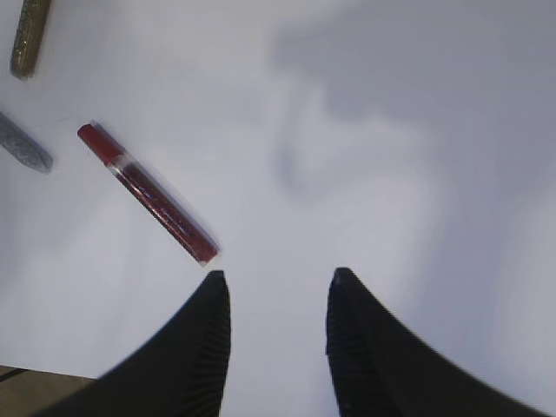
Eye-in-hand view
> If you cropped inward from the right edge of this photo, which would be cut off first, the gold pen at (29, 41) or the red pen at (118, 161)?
the red pen
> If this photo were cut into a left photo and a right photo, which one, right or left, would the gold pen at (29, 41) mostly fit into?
left
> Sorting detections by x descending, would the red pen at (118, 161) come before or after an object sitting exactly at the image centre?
after
